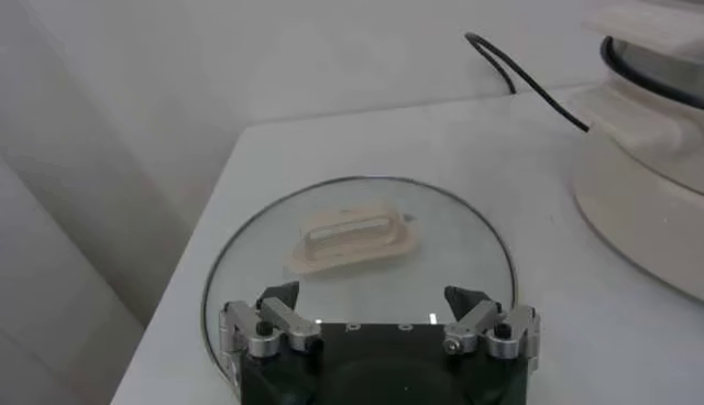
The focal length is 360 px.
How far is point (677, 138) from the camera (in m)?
0.23
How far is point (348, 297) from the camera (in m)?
0.31
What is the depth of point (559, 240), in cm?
34.3
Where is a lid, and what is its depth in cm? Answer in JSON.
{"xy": [394, 242], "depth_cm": 31.2}
